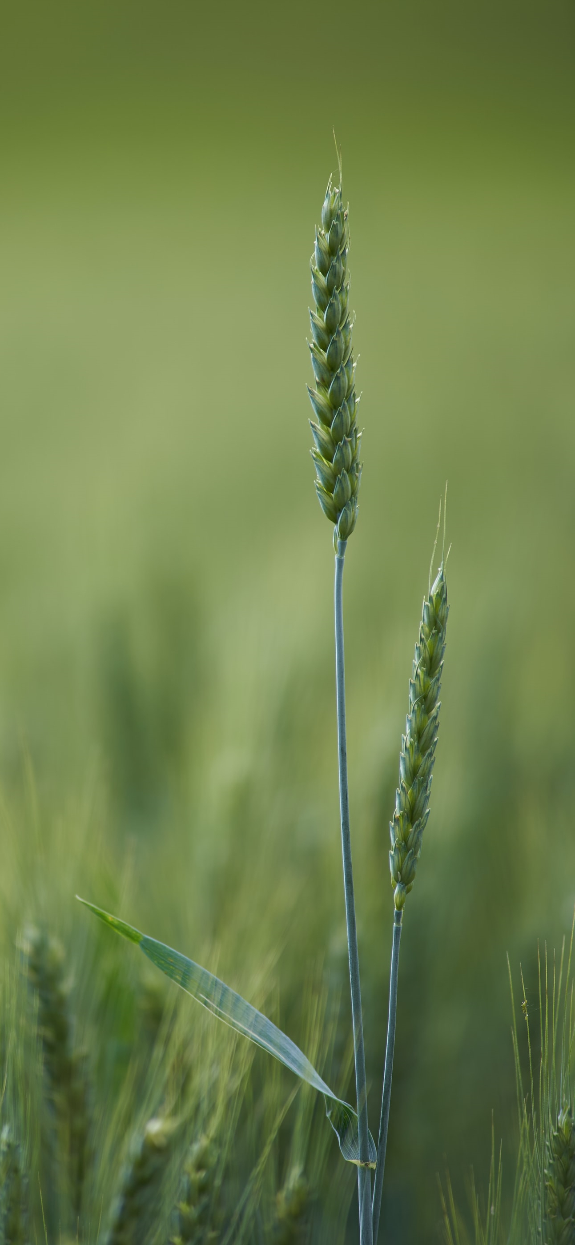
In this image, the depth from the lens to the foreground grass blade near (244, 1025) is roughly 9 inches.
